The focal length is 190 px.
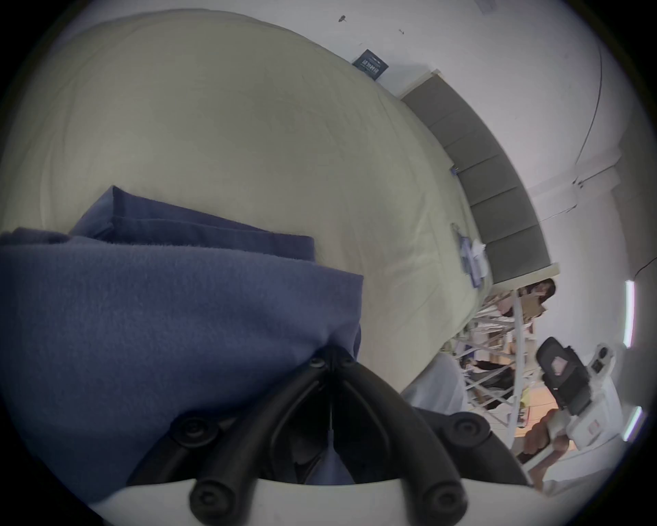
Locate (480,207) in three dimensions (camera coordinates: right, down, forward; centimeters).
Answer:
(61.9, -23.0, 61.6)

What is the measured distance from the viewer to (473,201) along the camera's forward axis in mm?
635

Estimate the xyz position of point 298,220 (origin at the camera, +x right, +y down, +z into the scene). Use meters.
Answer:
(-0.025, -0.035, 0.156)

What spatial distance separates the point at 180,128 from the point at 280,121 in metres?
0.104

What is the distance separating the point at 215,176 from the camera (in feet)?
0.378

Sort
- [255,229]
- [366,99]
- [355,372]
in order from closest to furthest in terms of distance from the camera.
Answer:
[355,372]
[255,229]
[366,99]

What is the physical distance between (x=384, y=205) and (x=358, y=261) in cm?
10.8

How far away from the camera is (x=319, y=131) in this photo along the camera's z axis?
20.7cm

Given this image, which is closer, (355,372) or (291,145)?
(355,372)

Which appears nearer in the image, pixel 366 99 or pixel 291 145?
pixel 291 145

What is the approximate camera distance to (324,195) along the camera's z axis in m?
0.183

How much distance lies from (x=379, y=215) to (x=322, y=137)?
123 millimetres

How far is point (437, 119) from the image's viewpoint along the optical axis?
27.44 inches

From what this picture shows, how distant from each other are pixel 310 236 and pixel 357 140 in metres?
0.217

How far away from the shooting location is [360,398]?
0.206 ft

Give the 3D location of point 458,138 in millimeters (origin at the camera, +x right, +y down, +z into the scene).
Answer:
(597, -579, 643)

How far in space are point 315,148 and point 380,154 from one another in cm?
16.5

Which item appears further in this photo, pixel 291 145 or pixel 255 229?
pixel 291 145

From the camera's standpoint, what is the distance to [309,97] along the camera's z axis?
0.708 feet

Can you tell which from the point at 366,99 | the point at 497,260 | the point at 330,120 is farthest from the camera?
the point at 497,260

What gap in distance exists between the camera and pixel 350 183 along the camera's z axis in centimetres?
21.8

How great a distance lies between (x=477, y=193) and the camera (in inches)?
24.32

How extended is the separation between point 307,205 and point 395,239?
134 millimetres
